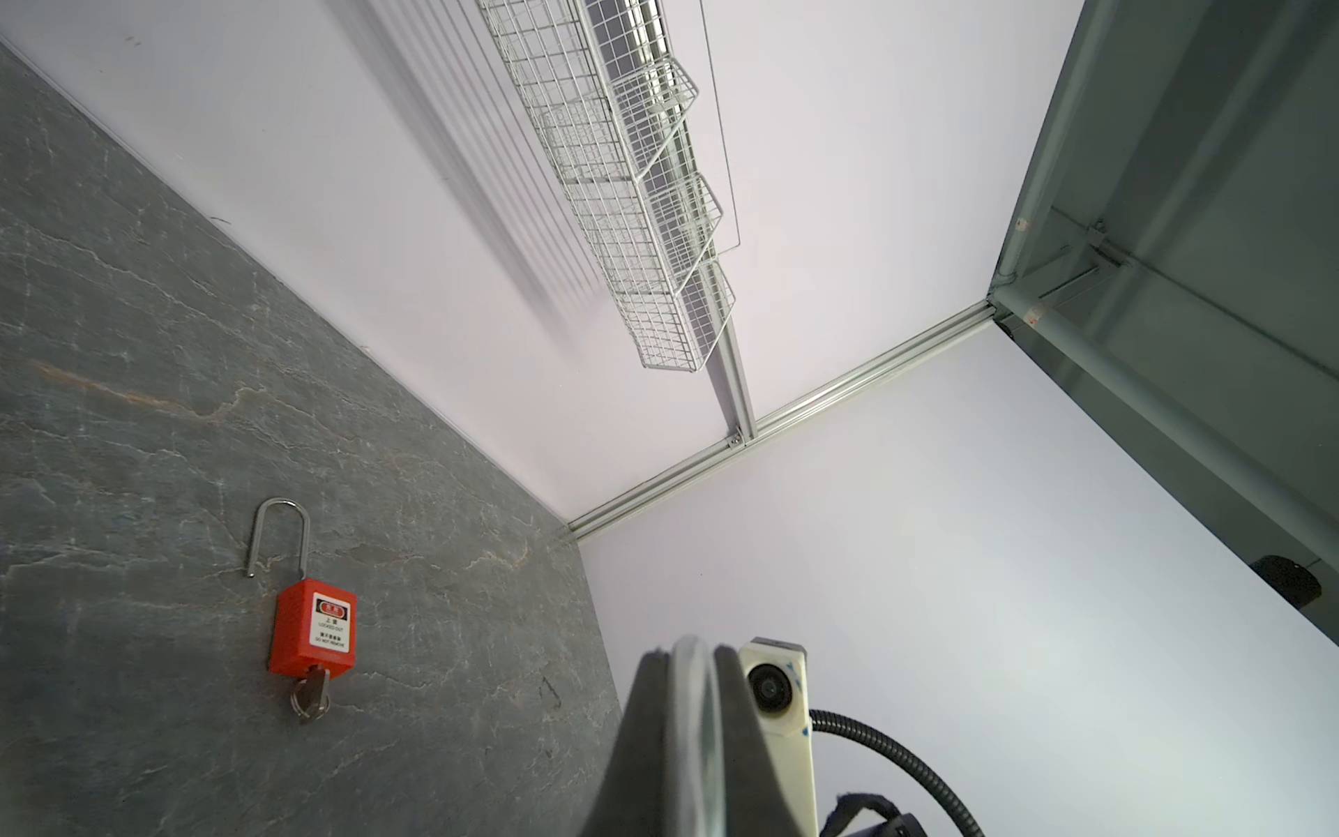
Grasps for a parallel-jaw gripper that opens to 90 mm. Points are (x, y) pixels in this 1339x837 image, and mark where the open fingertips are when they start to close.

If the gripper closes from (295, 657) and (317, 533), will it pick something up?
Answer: No

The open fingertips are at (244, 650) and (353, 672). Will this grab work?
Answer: Yes

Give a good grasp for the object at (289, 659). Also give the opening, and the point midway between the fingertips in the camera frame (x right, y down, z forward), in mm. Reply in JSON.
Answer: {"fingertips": [[255, 611], [348, 680]], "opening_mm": 70, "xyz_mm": [-221, 130, 277]}

